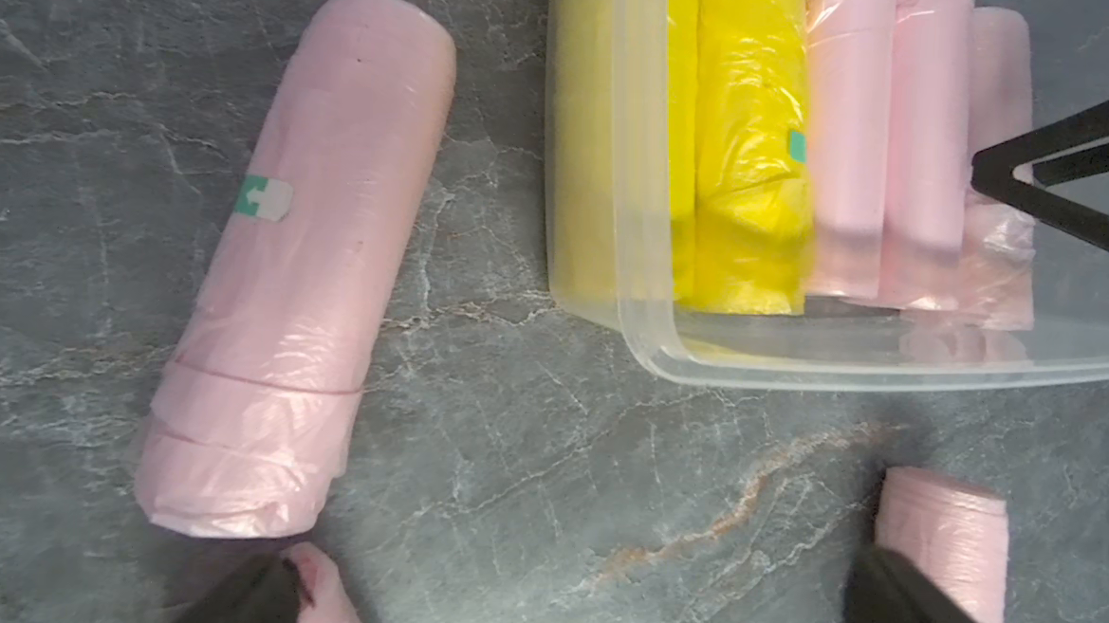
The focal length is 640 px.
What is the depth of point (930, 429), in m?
0.32
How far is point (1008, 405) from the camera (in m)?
0.35
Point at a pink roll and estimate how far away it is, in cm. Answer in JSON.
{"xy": [259, 395], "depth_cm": 15.9}
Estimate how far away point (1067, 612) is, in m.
0.36
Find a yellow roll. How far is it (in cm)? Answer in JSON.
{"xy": [752, 226], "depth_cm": 22.0}
